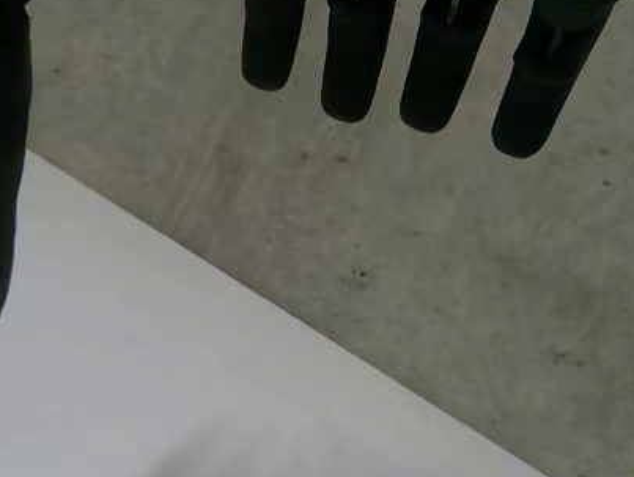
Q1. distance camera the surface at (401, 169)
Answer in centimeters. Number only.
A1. 62.5

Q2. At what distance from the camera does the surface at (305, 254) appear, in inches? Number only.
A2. 25.8

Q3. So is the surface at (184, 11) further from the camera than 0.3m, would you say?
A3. Yes.

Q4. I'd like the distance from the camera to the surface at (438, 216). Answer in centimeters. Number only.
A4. 62.1

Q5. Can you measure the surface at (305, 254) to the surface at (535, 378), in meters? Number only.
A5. 0.256

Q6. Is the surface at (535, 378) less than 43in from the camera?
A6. Yes.

